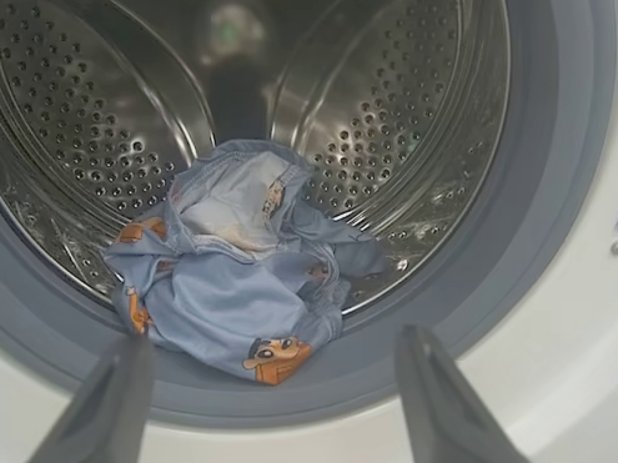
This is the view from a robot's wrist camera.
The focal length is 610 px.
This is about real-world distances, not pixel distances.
The spot at pixel (317, 346) and the spot at pixel (45, 391) are 14.7 centimeters apart.
The spot at pixel (23, 325) and the spot at pixel (581, 24) are 28.9 centimeters apart.
The spot at pixel (559, 29) and the spot at pixel (14, 331) are 28.5 centimeters apart.
